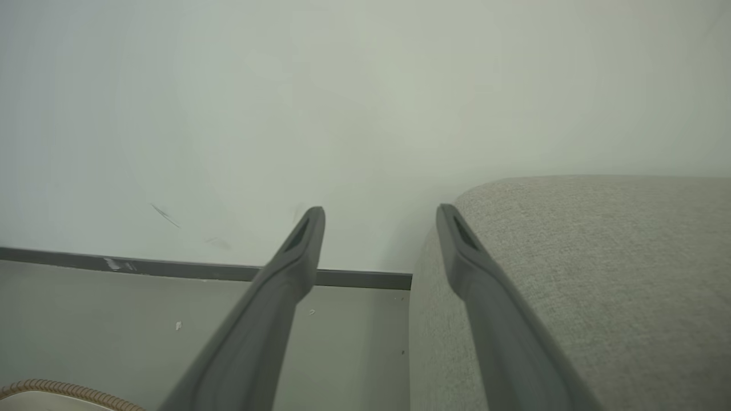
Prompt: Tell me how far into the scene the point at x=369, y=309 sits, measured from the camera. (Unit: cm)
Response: 53.3 cm

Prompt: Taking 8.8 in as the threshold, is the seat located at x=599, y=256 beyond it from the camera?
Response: no

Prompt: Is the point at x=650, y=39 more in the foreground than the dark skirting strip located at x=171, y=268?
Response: yes

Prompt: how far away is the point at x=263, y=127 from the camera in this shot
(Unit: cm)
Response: 38.3 cm

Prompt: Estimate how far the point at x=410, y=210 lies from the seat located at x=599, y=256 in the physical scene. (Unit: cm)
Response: 28.4 cm

